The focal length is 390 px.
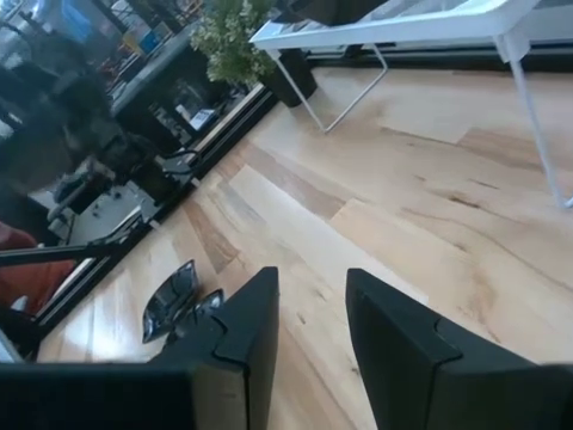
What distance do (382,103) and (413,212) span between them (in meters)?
0.204

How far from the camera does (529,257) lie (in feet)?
0.835

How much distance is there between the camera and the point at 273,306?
0.284 ft

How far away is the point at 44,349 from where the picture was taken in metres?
0.661

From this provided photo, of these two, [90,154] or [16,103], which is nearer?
[16,103]

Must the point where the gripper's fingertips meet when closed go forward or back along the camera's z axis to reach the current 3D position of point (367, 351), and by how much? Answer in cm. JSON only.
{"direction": "back", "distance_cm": 2.1}

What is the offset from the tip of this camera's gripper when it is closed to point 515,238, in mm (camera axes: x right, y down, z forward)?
(150, -3, 160)

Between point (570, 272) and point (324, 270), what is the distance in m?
0.187

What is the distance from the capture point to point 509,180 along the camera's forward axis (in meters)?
0.302

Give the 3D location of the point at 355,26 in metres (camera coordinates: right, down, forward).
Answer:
(0.048, -0.133, 0.276)

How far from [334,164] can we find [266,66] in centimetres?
20.5

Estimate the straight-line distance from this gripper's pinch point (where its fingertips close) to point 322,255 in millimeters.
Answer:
271

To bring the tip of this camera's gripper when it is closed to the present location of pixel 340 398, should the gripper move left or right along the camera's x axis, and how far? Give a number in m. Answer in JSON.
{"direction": "right", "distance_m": 0.031}

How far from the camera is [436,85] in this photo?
0.445 meters

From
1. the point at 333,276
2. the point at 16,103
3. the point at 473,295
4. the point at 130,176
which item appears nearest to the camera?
the point at 473,295

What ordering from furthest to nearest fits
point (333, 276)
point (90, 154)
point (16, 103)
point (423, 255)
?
point (90, 154) > point (16, 103) > point (333, 276) > point (423, 255)

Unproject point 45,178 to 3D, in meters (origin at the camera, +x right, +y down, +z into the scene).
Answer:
(-0.261, -0.040, 0.409)

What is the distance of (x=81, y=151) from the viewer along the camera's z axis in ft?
1.498

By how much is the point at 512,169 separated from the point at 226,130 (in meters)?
0.543

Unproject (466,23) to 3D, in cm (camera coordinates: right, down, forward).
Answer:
(8.8, -9.5, 19.3)

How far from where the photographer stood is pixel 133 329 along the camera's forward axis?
20.27 inches

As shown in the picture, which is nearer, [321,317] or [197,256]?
[321,317]

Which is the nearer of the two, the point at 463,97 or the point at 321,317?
the point at 321,317

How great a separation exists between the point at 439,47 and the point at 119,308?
1.856 ft

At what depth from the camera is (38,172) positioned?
40.6 cm

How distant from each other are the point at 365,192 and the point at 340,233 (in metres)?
0.051

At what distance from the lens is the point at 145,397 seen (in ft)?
0.115
